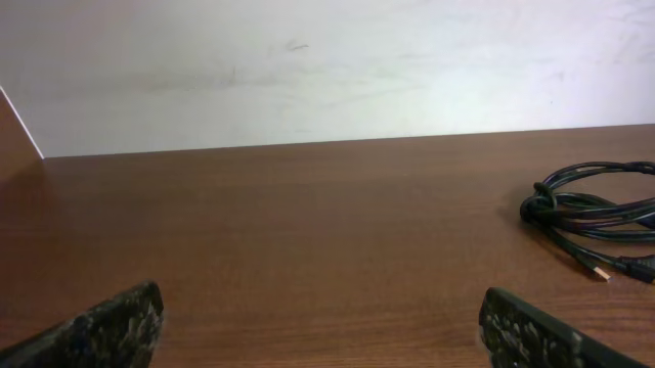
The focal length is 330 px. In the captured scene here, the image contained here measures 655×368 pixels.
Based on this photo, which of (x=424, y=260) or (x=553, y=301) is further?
(x=424, y=260)

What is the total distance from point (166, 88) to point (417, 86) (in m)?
0.441

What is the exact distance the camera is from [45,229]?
438 mm

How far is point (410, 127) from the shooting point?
2.033 feet

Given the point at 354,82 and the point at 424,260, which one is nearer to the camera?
the point at 424,260

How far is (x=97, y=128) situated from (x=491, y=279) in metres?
0.692

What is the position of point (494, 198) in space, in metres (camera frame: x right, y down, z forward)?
(0.218, 0.018, 0.434)

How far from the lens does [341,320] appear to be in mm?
290

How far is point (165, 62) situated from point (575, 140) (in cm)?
71.5

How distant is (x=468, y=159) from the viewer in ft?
1.749

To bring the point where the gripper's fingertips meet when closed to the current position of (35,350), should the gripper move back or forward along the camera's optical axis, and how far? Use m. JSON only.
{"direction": "back", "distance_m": 0.038}

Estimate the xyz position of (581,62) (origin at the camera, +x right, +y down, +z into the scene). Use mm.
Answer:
(431, -208, 559)

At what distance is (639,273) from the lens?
0.997ft

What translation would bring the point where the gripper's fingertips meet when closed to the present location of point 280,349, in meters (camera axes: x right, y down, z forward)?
(-0.038, 0.101, 0.175)

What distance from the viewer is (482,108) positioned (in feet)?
1.971

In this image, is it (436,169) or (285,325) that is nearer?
(285,325)

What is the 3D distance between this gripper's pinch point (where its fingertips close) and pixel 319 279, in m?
0.246

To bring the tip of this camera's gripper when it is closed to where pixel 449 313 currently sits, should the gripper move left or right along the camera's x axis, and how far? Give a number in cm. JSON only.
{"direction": "right", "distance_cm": 10.7}

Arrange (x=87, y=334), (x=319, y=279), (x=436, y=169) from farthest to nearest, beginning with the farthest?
(x=436, y=169)
(x=319, y=279)
(x=87, y=334)

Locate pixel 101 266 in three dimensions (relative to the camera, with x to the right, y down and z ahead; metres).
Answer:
(-0.254, 0.092, 0.369)

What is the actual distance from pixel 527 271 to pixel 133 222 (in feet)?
1.548

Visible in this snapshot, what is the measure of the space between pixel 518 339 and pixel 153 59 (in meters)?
0.637

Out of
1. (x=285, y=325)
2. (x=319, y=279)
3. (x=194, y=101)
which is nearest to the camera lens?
(x=285, y=325)

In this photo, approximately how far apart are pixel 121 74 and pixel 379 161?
0.467 meters

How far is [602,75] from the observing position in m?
0.570

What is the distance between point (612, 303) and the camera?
28.5cm

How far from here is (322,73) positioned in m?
0.569
